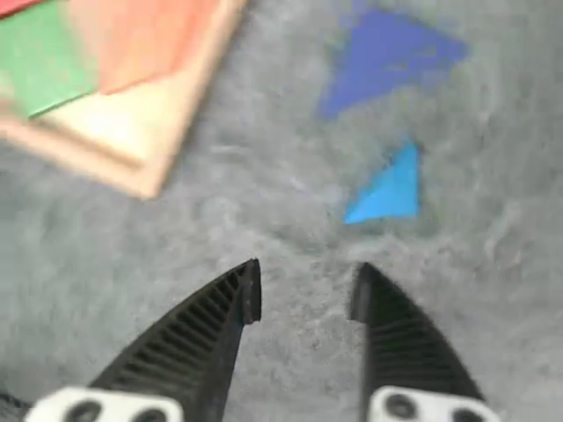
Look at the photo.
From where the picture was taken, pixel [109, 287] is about 21.1 cm away.
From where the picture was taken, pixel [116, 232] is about 19.8 cm away.
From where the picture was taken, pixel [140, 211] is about 19.4 cm away.
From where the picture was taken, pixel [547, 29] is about 16.5 cm away.
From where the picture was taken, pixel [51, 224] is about 19.6 cm away.
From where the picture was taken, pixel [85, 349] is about 22.6 cm away.
